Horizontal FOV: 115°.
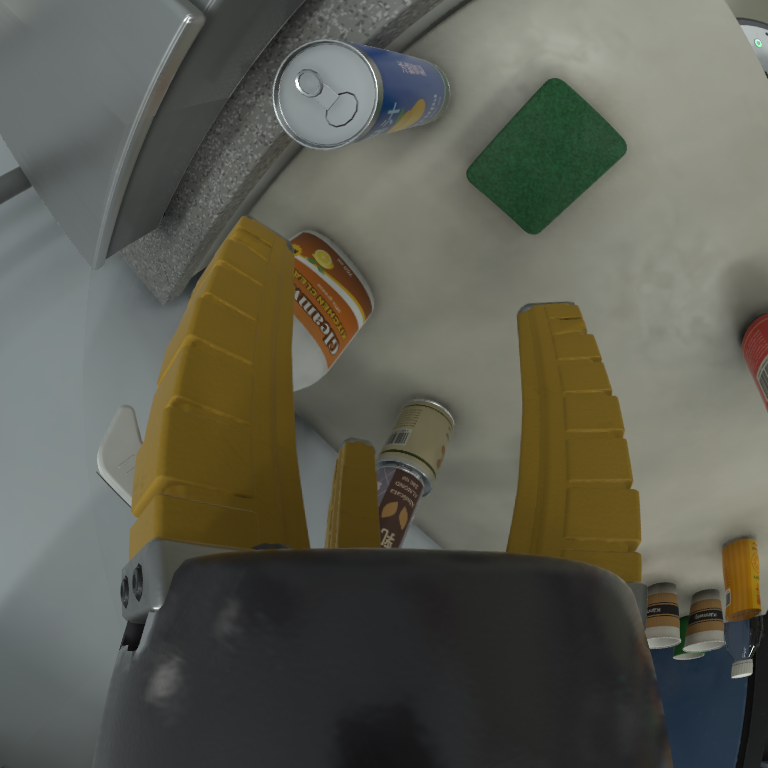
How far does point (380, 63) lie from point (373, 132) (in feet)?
0.110

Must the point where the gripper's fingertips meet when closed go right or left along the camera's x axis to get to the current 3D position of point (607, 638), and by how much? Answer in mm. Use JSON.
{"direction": "right", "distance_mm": 20}

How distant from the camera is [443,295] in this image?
12.93 inches

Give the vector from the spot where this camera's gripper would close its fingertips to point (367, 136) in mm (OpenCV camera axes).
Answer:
(-9, -101, 13)

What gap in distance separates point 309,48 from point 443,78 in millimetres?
120

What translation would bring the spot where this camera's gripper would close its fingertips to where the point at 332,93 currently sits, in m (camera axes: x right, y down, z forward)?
(-0.023, -0.112, -0.007)

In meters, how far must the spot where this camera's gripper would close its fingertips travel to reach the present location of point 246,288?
0.066

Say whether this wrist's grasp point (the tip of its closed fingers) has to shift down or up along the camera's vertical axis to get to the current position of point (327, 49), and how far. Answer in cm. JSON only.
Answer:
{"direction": "up", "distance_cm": 12.8}

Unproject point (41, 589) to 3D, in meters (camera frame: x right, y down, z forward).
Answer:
(-0.351, 0.211, 0.239)

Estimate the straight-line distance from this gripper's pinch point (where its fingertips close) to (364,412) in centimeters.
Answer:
35.0

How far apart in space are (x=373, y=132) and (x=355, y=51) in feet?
0.135

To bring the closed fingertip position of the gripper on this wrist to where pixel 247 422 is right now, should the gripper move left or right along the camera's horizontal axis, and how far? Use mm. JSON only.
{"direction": "left", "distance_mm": 23}

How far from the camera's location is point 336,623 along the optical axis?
0.026 meters

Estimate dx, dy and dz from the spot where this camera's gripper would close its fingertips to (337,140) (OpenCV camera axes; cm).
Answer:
(-2.2, -9.6, 0.9)

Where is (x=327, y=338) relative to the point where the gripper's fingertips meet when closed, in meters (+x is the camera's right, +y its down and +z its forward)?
(-0.045, -0.024, 0.156)

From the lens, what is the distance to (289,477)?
0.198ft

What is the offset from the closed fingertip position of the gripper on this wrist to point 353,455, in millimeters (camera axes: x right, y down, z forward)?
(-14, 40, 18)

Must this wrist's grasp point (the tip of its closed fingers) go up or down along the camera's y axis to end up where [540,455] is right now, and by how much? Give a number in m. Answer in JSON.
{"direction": "down", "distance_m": 0.026}

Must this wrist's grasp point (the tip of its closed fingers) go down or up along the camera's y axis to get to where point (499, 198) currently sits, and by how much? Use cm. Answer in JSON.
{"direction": "up", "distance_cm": 11.1}

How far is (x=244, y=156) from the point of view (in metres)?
0.247
